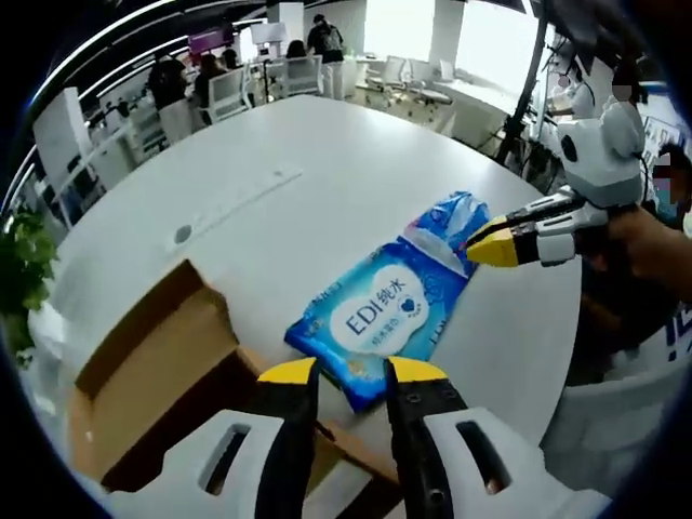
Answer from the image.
How far does the wipes pack at 391,306 lie from the point of view of this shot?
Answer: 0.222 metres.
Judge whether point 506,103 lies more than 3 metres away from the camera.
Answer: No.
Check whether the distance from the camera to point 248,281 is below 0.2 metres.
Answer: No.
